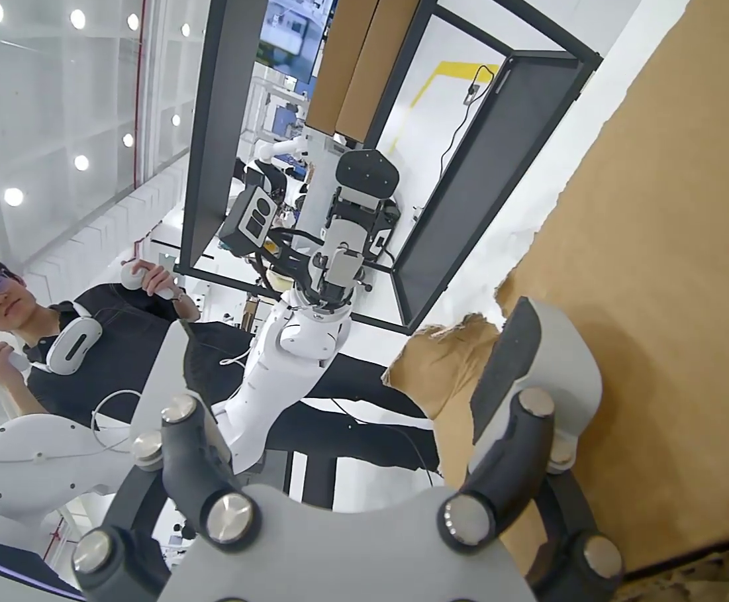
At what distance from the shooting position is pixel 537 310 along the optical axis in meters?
0.090

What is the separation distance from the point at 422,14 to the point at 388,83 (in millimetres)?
115

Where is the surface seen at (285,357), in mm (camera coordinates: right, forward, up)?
(-107, 438, -78)

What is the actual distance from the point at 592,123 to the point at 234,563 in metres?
0.441

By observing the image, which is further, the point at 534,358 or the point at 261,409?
the point at 261,409

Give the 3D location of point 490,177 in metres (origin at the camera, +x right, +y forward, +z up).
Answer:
(0.305, 0.771, 0.294)

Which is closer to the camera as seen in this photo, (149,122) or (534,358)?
(534,358)

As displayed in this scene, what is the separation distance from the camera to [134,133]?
14.981 ft

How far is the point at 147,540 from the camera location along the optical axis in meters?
0.071

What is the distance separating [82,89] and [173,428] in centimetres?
548.5

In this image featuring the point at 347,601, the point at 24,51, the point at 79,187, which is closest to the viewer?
the point at 347,601

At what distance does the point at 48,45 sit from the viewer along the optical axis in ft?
9.639

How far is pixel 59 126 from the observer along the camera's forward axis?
3.417m

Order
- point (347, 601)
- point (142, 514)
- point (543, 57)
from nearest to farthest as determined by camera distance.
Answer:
1. point (347, 601)
2. point (142, 514)
3. point (543, 57)

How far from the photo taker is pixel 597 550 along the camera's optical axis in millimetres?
66

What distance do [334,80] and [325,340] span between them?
1.562 feet

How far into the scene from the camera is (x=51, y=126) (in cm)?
331.8

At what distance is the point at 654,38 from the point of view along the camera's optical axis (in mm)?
267

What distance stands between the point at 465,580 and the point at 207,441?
60 millimetres

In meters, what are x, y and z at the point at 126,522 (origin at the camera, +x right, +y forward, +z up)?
(-0.051, 0.069, -0.048)

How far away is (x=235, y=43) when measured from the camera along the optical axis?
20.88 inches

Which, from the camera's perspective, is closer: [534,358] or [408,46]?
[534,358]

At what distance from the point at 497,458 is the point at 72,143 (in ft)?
17.884
